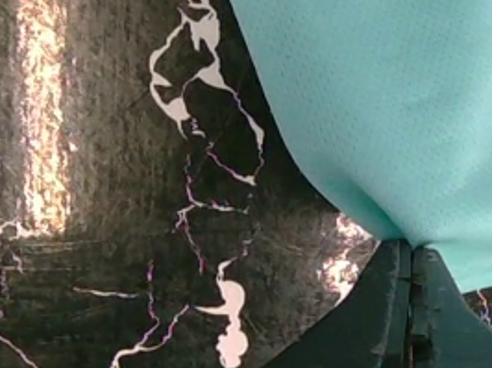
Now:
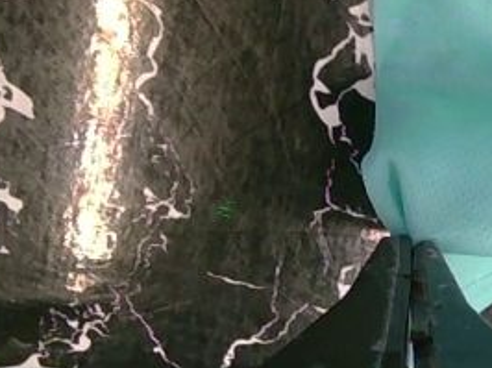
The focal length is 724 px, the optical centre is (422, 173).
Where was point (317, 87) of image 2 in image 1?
[156, 81]
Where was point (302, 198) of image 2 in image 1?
[161, 199]
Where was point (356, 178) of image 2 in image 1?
[218, 171]
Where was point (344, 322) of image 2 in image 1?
on the gripper
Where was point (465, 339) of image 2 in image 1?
on the gripper
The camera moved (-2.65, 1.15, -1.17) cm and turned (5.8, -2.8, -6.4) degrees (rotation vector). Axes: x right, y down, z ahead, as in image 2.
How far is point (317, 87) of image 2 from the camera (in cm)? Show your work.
Same point in image 1: (156, 81)
Lens distortion: small
With the camera's turn undone = (156, 81) rotated by (-5.8, 2.8, 6.4) degrees = (205, 129)
Parallax in x = 205 - 317 = -112 px
Pixels from centre = 205 - 422 = -217 px
Depth = (focal length × move right - pixels from centre × move ahead) / parallax = (724 × (-2.65) - (-217) × (-1.17)) / (-112) = (-1918.6 - 253.89) / (-112) = -2172.49 / (-112) = 19.4 cm
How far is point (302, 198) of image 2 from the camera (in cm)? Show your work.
Same point in image 1: (161, 199)
Lens distortion: small
With the camera's turn undone = (161, 199) rotated by (-5.8, 2.8, 6.4) degrees = (193, 245)
Parallax in x = 193 - 302 = -109 px
Pixels from centre = 193 - 422 = -229 px
Depth = (focal length × move right - pixels from centre × move ahead) / parallax = (724 × (-2.65) - (-229) × (-1.17)) / (-109) = (-1918.6 - 267.93) / (-109) = -2186.53 / (-109) = 20.1 cm
